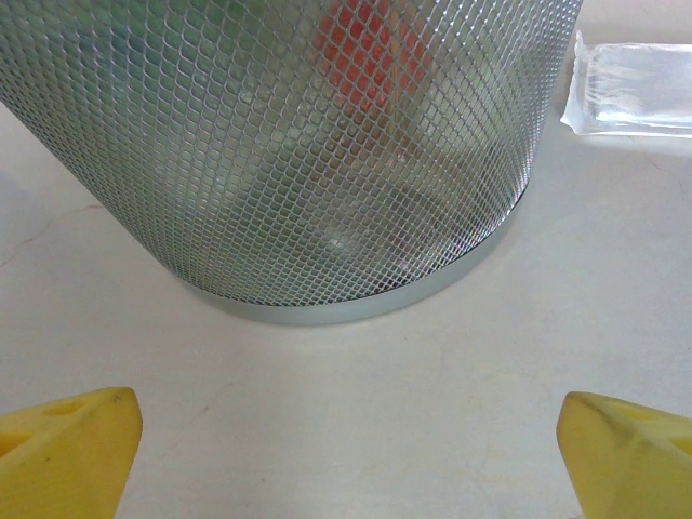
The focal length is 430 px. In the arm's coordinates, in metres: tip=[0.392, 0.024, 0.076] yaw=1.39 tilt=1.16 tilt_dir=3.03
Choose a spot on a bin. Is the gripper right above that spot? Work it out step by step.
Bin: at (282, 151)
Spot straight below the gripper: (375, 476)
Offset right in the image ≈ -0.014 m
Offset up in the image ≈ 0.058 m
Image right, in the arm's axes = (cos(yaw), sin(yaw)) = (cos(1.39), sin(1.39)) = (0.180, 0.984)
Image up, in the arm's axes = (-sin(yaw), cos(yaw)) = (-0.984, 0.180)
Move = offset right · image right + offset up · image up = -0.014 · (0.180, 0.984) + 0.058 · (-0.984, 0.180) = (-0.060, -0.003) m
Goal = tip + move = (0.392, 0.024) + (-0.060, -0.003) = (0.332, 0.021) m
Length of the move = √((-0.060)² + (-0.003)²) = 0.060 m
Lined up (within 0.02 m)? 0.060 ≥ 0.02, so no
